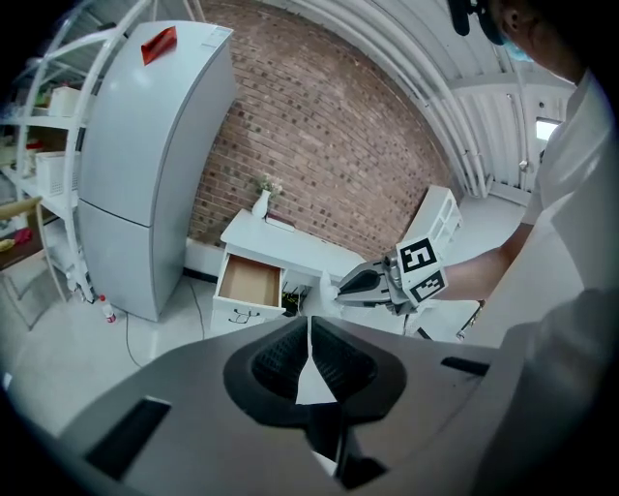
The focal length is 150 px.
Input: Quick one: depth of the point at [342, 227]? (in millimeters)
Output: 1603
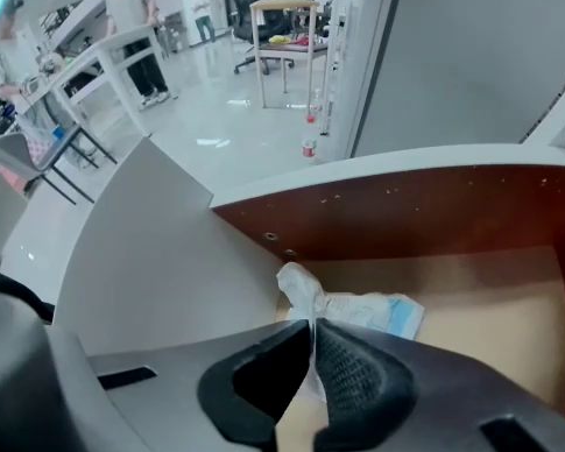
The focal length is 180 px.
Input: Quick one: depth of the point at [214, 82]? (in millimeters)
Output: 1790
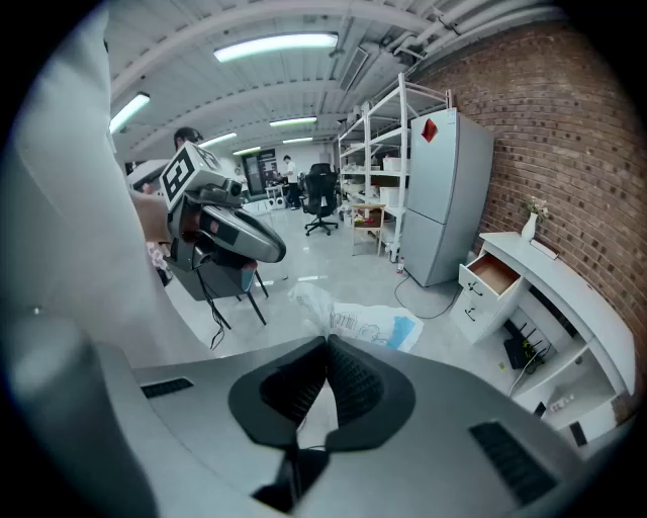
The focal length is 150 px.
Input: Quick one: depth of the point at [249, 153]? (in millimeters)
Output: 5101
